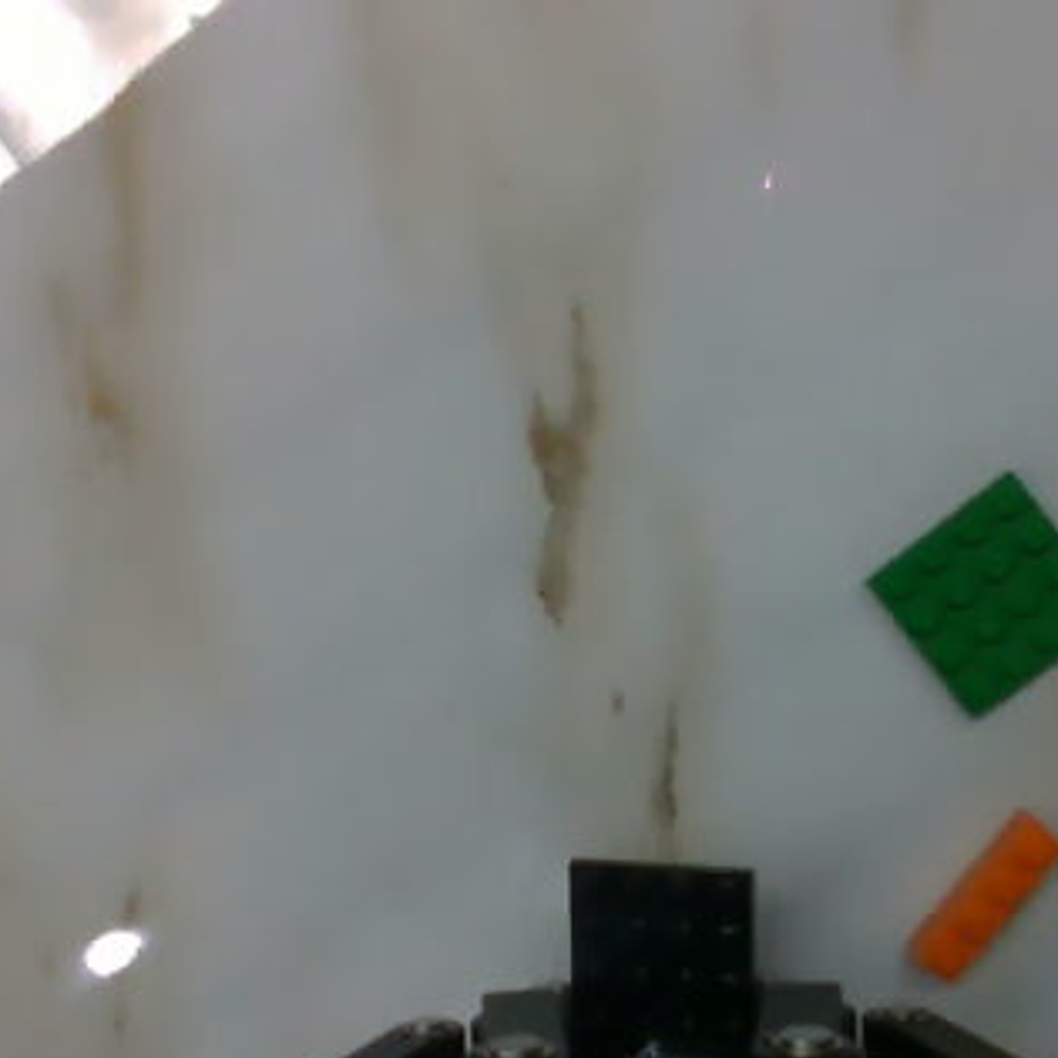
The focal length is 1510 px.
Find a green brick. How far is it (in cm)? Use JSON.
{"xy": [995, 599], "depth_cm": 26.6}
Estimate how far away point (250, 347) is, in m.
0.268
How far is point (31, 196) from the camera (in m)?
0.266
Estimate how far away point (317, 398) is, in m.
0.269
